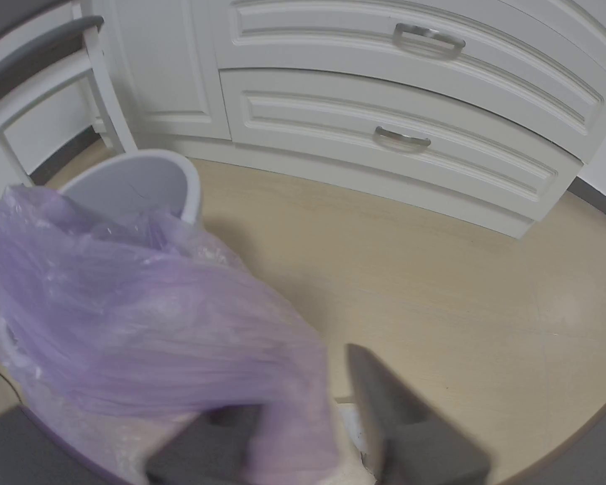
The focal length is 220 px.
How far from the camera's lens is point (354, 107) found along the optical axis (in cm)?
35.9

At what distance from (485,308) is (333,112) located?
0.48 meters

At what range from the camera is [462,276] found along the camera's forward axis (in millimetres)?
367

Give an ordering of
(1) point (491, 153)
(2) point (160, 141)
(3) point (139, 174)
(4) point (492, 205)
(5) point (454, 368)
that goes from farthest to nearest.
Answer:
(2) point (160, 141) → (4) point (492, 205) → (1) point (491, 153) → (5) point (454, 368) → (3) point (139, 174)

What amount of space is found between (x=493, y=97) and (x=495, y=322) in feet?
1.30

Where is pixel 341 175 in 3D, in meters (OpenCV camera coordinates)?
(0.091, -0.160, 0.499)

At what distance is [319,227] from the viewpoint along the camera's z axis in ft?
1.48

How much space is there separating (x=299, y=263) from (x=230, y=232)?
161 mm

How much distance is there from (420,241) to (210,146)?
23.81 inches

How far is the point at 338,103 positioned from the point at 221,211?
13.37 inches

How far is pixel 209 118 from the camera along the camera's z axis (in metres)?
0.48

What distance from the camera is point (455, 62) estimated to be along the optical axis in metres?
0.23

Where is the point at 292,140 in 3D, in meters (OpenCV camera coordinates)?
(-0.026, -0.229, 0.461)

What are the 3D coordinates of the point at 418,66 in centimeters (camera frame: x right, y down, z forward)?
(18.3, -28.0, 25.6)

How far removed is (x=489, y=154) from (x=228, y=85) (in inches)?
21.90

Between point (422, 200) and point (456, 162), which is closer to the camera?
point (456, 162)

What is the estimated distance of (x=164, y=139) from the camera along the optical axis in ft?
1.97

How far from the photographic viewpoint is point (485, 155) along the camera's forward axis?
314mm

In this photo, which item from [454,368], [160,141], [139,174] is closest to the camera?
[139,174]

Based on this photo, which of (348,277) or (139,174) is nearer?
(139,174)

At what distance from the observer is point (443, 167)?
373 millimetres

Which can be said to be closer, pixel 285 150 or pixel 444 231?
pixel 444 231

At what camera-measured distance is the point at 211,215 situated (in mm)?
469
